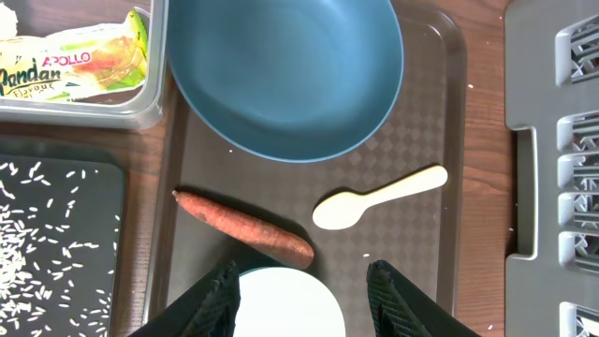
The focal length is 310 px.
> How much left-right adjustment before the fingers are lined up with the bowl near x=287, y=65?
left by 13 millimetres
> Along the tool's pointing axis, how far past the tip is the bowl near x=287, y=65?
241 millimetres
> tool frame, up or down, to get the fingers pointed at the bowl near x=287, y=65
up
